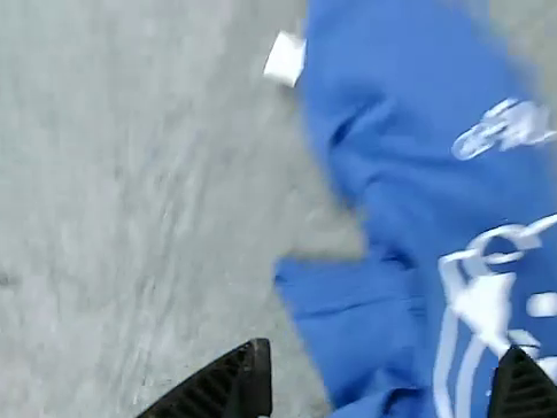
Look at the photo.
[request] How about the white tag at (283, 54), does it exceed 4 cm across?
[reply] no
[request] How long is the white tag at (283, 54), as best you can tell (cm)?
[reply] 2.5 cm
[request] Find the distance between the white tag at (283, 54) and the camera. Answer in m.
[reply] 0.261 m
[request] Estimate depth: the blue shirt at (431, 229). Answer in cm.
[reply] 24.0 cm
